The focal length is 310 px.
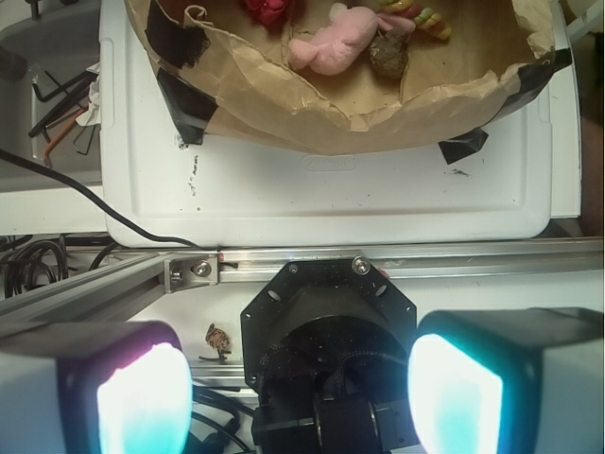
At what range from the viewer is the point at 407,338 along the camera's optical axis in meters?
0.28

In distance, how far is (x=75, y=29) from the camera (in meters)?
0.32

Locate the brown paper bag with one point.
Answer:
(358, 119)

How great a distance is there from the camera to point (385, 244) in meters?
0.29

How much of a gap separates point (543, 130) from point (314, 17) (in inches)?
9.33

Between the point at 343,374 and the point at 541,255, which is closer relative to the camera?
the point at 343,374

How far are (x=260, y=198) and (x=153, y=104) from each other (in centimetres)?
13.2

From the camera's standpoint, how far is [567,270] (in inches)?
10.91

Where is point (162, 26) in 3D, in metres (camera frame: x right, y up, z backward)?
(-0.061, 0.100, -0.146)

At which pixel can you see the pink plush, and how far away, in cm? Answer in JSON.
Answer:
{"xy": [332, 44], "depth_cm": 23.9}

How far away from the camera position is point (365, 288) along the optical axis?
0.900 ft

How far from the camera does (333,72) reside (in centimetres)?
25.3

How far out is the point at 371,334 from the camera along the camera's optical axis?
0.21 metres

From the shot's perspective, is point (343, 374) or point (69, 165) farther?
point (69, 165)

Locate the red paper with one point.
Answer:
(266, 8)

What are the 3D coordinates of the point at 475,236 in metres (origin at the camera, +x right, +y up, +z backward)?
(0.172, -0.005, -0.281)

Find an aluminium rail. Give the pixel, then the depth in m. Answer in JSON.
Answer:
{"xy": [453, 257], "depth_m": 0.285}

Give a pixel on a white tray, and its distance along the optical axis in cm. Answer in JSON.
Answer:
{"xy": [330, 193], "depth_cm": 28.5}

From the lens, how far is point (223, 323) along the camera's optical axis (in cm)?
32.0

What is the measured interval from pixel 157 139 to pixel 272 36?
14.0 centimetres

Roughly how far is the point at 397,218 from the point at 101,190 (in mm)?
282

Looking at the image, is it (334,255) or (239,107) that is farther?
(334,255)
